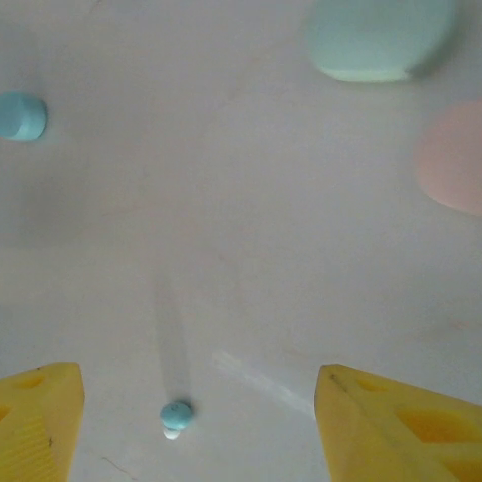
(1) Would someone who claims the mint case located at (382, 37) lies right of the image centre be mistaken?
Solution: no
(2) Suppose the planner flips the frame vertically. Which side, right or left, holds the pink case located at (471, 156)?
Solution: right
